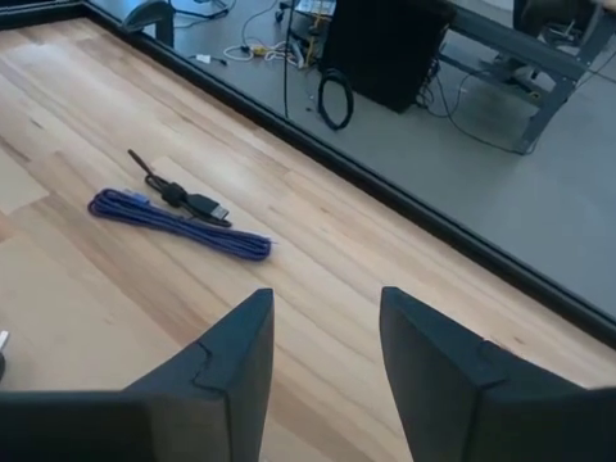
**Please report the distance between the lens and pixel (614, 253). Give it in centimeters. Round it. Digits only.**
207

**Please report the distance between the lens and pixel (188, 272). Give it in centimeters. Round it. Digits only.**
35

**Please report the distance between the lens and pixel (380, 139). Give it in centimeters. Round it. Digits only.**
225

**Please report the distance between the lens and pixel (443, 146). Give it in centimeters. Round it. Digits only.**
236

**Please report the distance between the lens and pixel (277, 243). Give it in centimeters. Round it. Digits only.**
40

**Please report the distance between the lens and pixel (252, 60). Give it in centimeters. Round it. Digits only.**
253

